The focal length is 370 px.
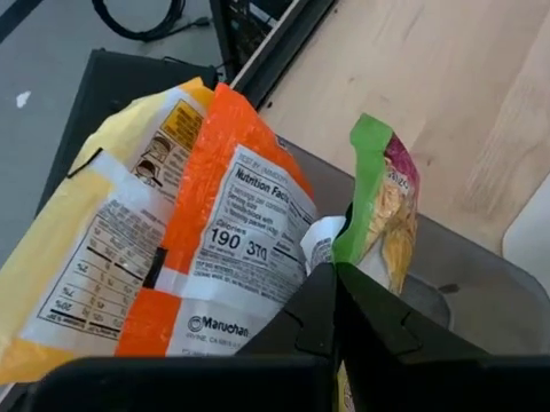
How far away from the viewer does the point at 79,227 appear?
0.12m

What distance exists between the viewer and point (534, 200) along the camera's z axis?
24.8cm

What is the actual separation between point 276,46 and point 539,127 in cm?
21.3

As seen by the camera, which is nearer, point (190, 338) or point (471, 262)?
point (190, 338)

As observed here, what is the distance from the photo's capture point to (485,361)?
0.111 feet

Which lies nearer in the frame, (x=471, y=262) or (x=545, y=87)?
(x=471, y=262)

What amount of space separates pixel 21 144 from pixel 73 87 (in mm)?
239

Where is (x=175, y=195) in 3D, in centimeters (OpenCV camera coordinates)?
(-3.5, -0.4, 13.4)

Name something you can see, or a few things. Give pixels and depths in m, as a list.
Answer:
- green-topped yellow packet (385, 200): 0.123 m
- grey bin (477, 303): 0.195 m

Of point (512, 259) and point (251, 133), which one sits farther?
point (512, 259)

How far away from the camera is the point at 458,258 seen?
0.616 ft

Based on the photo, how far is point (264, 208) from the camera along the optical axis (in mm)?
145

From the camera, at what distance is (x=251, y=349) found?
0.195 feet

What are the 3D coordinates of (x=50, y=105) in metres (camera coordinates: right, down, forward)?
(-0.705, -0.316, 1.207)

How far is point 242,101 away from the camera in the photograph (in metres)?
0.15

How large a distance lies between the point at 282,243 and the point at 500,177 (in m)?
0.20

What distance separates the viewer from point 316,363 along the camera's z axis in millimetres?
36

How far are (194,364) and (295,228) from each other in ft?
0.41
